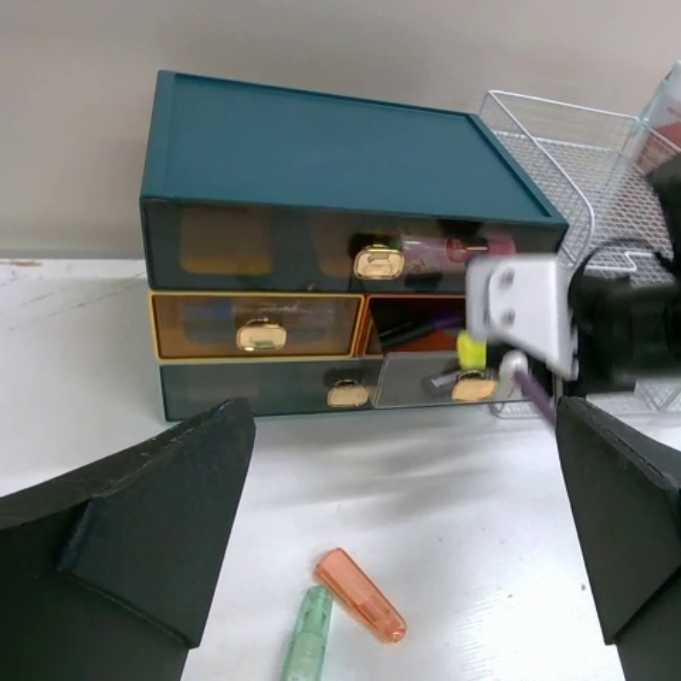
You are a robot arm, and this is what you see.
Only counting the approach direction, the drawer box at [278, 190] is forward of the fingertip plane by 10.0 inches.
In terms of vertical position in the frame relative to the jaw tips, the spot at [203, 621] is further down.
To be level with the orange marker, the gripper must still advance 1.9 inches.
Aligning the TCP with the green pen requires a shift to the left.
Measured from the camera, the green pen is 14.8 inches away.
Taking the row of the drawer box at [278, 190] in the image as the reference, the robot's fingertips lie below it.
